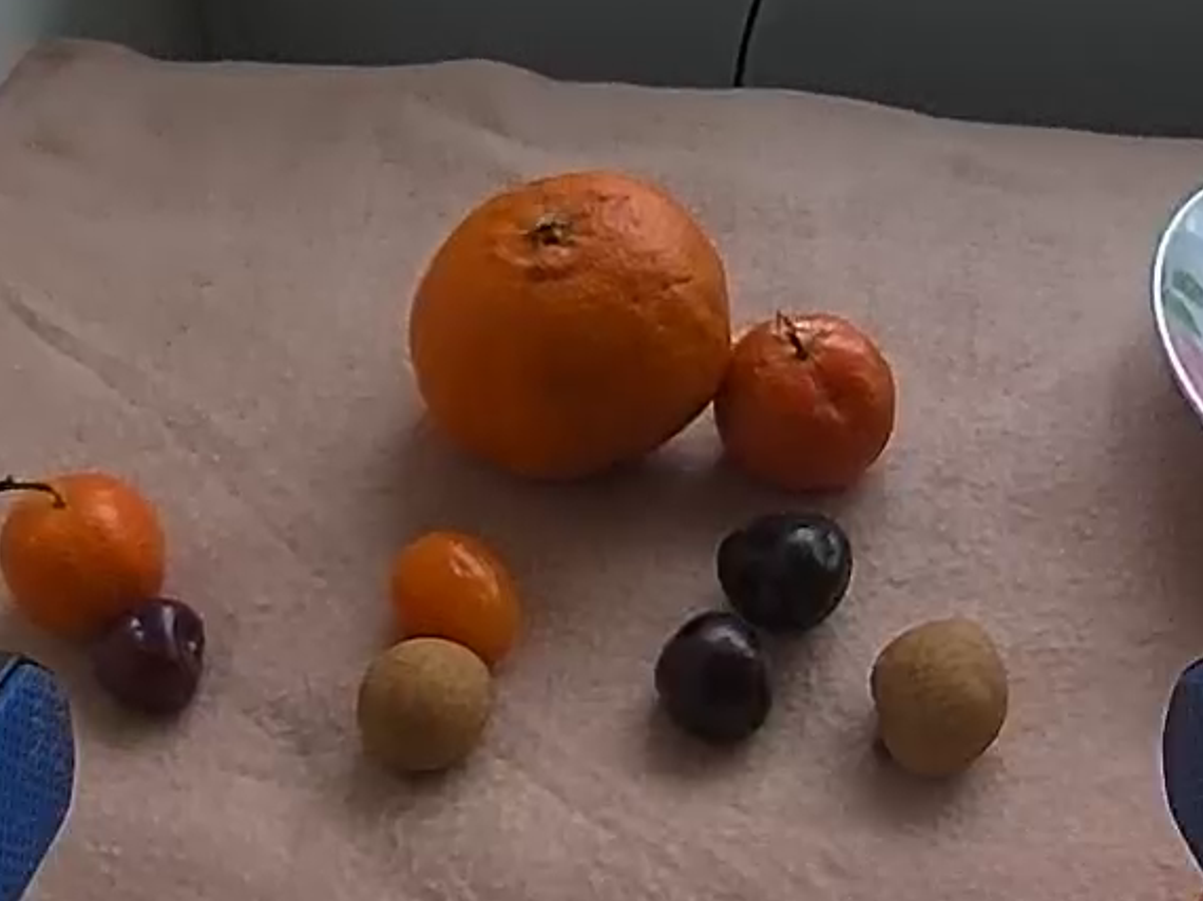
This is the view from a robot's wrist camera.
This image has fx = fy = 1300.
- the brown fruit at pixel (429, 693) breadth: 2.5 cm
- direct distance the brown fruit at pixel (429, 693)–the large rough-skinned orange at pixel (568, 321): 8.2 cm
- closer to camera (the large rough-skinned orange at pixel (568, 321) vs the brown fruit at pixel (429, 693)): the brown fruit
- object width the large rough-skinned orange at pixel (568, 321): 7.1 cm
